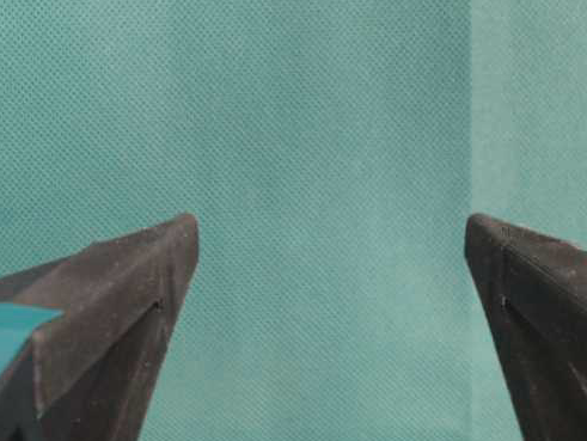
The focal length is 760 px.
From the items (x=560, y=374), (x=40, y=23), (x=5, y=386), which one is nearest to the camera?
(x=5, y=386)

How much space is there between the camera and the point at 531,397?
12.8 centimetres

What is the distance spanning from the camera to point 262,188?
21.9 cm

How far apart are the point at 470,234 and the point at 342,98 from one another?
0.235 feet

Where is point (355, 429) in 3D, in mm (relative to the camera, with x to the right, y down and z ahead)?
(19, 63, 230)

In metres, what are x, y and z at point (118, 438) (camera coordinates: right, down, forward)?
(-0.029, 0.037, 0.129)

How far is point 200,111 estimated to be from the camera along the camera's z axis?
0.707ft

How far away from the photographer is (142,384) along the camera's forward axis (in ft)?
0.457

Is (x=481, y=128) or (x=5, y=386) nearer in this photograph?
(x=5, y=386)

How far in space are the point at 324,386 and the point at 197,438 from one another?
4.1 cm

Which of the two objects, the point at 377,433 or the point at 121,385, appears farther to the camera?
the point at 377,433

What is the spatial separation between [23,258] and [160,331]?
0.089m

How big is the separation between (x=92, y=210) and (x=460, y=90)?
111mm

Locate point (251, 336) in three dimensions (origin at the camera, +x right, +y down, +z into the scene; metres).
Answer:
(-0.012, 0.034, 0.225)

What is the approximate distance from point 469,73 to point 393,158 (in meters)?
0.032

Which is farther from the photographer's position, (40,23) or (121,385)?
(40,23)

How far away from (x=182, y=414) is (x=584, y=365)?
0.150 meters

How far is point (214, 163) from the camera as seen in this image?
218mm

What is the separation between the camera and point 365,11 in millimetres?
213

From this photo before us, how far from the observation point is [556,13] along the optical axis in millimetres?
215

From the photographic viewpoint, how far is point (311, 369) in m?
0.227

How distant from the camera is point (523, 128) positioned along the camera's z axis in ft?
0.719

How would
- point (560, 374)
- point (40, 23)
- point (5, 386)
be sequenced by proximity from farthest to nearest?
point (40, 23) → point (560, 374) → point (5, 386)
